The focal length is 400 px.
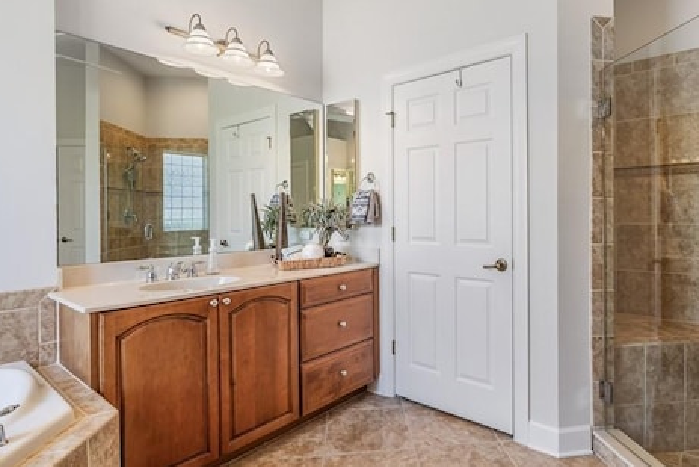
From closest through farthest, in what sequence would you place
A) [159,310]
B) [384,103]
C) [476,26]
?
1. [159,310]
2. [476,26]
3. [384,103]

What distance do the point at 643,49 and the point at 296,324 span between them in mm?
2459

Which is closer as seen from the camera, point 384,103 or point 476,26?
point 476,26

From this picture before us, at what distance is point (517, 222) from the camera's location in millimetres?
2018

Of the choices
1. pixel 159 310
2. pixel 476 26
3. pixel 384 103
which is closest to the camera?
pixel 159 310

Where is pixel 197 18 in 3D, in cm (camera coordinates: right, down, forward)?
(-87, -125, 239)

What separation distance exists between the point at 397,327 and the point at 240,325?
41.8 inches

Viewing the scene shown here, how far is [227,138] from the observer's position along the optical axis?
2557 mm

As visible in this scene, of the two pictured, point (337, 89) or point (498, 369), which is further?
point (337, 89)

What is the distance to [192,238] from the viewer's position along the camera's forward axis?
2.46 meters

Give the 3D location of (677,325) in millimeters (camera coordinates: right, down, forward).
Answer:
(1857, 523, 2061)

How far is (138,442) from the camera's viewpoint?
172cm

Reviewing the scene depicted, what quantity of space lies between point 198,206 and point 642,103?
2619 mm

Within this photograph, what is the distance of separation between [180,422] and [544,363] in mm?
1696

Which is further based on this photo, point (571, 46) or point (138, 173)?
point (138, 173)

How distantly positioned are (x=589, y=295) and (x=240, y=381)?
69.2 inches

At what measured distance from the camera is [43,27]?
1.89 metres

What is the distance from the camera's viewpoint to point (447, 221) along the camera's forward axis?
7.67 ft

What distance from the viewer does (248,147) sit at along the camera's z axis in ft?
8.64

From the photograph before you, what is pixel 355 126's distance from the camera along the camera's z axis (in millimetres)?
2808

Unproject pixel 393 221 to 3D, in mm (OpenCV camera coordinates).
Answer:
(306, -83, 2619)

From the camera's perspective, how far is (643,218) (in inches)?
82.9

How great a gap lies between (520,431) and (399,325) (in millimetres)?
921
